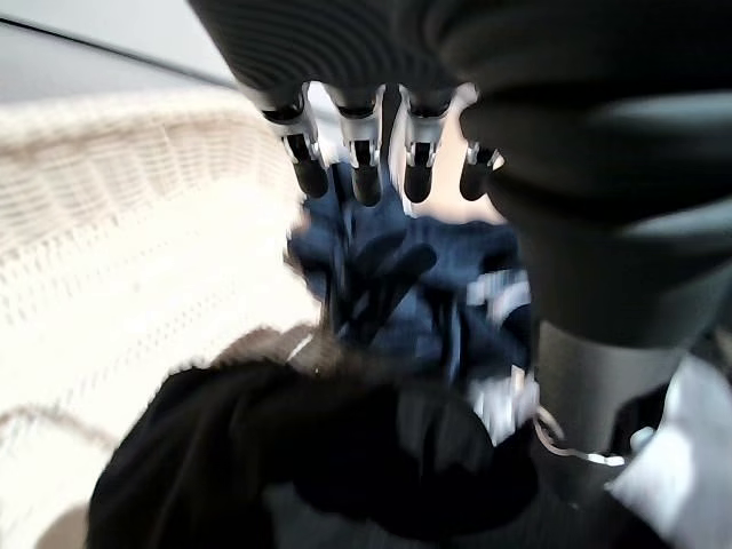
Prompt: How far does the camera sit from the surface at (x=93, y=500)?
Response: 5.7 inches

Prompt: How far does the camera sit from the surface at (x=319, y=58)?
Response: 2.9 inches

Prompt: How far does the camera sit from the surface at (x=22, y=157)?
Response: 7.5 inches

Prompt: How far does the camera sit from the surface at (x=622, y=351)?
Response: 2.6 inches

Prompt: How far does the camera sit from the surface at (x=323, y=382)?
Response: 7.4 inches

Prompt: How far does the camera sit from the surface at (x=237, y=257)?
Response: 9.9 inches

